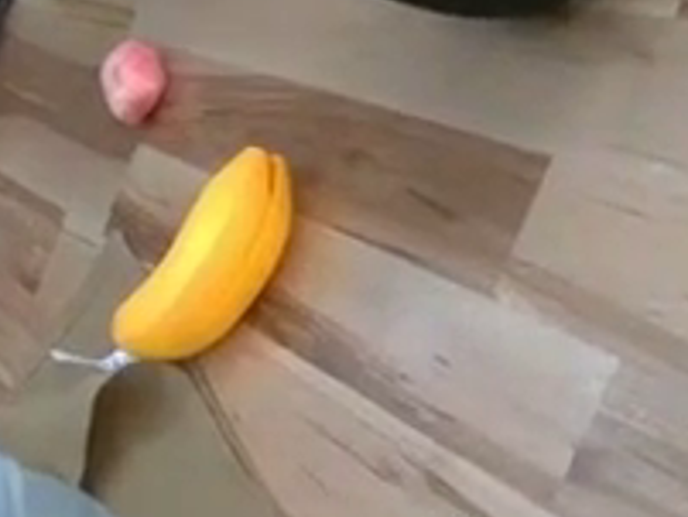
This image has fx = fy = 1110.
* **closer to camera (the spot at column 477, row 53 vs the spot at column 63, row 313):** the spot at column 477, row 53
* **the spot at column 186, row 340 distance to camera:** 40.0cm
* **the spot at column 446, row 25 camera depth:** 37.4cm
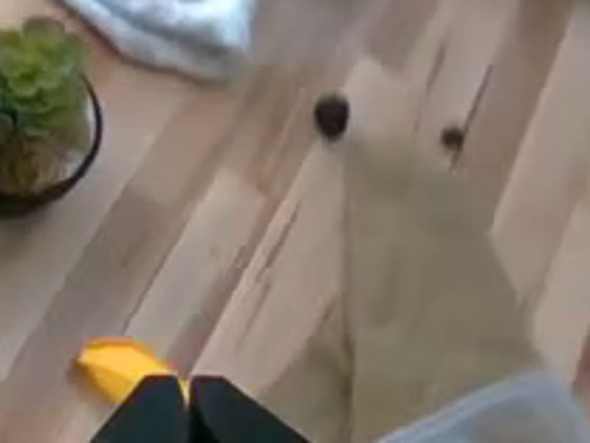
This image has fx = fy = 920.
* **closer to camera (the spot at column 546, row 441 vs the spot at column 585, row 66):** the spot at column 546, row 441
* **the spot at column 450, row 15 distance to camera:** 72.8cm
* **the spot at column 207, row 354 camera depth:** 52.4cm
